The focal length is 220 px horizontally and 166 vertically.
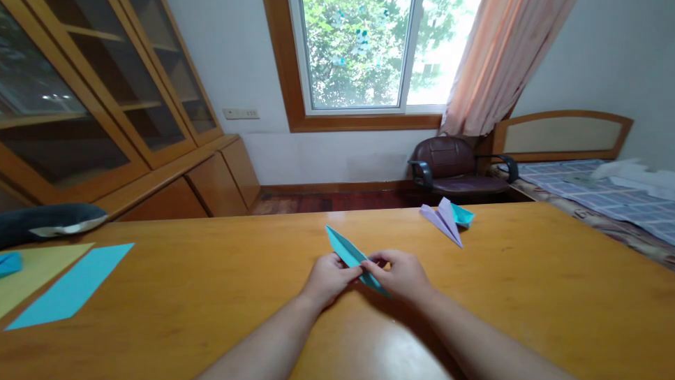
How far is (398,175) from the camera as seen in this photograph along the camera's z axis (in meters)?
1.973

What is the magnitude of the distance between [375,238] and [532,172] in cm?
165.7

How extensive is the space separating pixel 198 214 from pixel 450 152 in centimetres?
174.7

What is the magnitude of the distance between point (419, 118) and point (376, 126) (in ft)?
1.100

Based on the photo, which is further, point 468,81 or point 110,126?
point 468,81

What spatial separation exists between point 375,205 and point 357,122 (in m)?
0.889

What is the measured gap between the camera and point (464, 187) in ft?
4.422

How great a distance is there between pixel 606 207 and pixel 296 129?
1.957 m

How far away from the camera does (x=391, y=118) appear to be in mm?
1665

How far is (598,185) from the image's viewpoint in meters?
1.308

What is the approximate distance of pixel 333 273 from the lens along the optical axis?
13.98 inches

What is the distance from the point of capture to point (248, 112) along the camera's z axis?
1.597 meters

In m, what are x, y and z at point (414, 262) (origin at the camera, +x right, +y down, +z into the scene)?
(0.121, 0.151, 0.334)

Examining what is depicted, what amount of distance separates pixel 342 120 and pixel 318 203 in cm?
90.9

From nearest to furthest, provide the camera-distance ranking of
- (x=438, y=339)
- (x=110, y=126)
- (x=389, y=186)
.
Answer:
(x=438, y=339) → (x=110, y=126) → (x=389, y=186)

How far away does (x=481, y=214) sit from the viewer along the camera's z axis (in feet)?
2.116

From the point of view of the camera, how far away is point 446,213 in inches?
22.19

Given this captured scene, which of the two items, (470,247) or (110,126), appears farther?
(110,126)

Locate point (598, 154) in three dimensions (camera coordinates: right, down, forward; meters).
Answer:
(2.070, -0.370, 1.652)

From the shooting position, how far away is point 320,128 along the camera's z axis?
1706mm

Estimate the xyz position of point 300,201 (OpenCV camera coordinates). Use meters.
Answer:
(-0.327, 0.132, 1.954)

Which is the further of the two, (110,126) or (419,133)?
(419,133)

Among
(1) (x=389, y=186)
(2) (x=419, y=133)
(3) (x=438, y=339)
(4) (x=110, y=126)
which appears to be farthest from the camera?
(1) (x=389, y=186)
